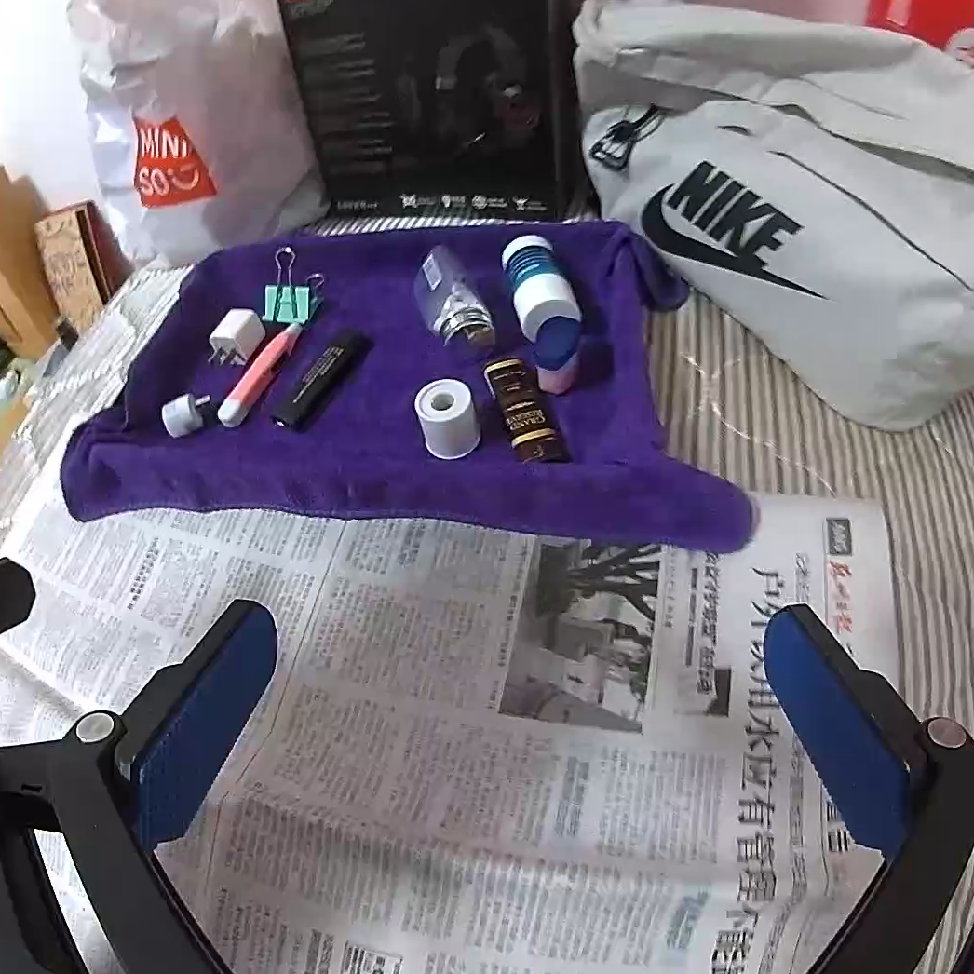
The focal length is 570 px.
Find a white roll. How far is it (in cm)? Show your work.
Location: (444, 407)
Edge pixels: (421, 426), (475, 412)
Size in pixels = sqrt((475 - 421)**2 + (426 - 412)**2) = 56 px
Physical size ~ 2.7 cm
Distance from the camera = focal length * physical size / size in pixels = 570 * 2.7 / 56 = 27.5 cm
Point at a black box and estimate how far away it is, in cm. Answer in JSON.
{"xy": [434, 71], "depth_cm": 34.9}
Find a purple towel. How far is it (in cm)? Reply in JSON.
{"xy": [361, 461], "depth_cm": 25.7}
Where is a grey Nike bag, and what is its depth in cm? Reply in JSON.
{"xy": [837, 183], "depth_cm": 23.7}
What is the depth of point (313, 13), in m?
0.316
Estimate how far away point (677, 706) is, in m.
0.212
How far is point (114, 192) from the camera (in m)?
0.400
